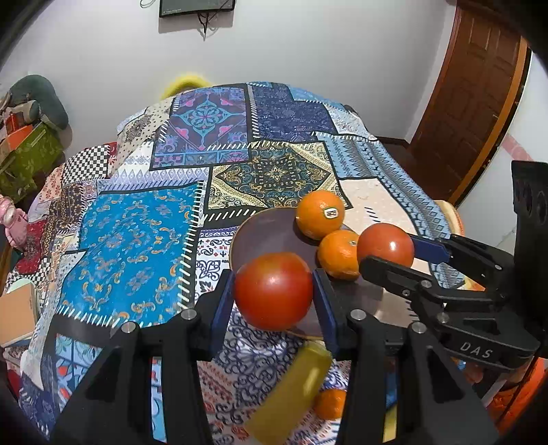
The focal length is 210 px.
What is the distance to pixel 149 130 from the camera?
1.336 ft

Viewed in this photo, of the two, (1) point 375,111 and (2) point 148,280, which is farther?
(1) point 375,111

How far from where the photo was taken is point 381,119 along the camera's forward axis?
1.62 metres

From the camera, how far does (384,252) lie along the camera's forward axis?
0.416ft

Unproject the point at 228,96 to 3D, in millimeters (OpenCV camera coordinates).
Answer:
(-114, -308, 447)

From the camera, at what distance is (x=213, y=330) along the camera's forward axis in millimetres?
71

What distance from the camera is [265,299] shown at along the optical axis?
9.9 cm

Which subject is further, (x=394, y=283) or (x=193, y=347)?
(x=394, y=283)

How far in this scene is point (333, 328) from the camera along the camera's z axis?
73 mm

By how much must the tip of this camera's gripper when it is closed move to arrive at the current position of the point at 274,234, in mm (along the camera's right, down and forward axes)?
(0, -16, 142)

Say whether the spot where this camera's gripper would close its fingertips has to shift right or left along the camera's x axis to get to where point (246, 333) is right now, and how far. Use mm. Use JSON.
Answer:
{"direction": "left", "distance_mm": 28}

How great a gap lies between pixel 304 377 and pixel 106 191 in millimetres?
427

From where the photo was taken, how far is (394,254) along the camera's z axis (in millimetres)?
125

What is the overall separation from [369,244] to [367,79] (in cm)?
172.3

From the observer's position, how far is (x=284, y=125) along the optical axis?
1.459 ft

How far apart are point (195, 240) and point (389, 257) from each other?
0.22 m

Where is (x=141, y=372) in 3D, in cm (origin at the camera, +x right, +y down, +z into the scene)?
(-4.6, 5.2, 4.7)

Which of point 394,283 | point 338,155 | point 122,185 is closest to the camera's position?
point 394,283

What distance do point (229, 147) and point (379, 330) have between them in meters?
0.41

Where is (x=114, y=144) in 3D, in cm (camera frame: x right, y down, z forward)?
(-57.8, -27.4, 56.0)

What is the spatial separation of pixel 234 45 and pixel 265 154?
1022mm

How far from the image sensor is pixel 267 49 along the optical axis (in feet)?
3.14

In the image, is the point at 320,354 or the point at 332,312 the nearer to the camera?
the point at 332,312

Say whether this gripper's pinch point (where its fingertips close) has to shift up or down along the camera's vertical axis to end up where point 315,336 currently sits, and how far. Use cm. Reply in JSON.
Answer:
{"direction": "down", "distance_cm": 7.3}

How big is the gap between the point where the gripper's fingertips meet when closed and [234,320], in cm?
10.4

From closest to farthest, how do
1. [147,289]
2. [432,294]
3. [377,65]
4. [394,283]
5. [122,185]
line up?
1. [432,294]
2. [394,283]
3. [147,289]
4. [122,185]
5. [377,65]

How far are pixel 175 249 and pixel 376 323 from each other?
23.7 cm
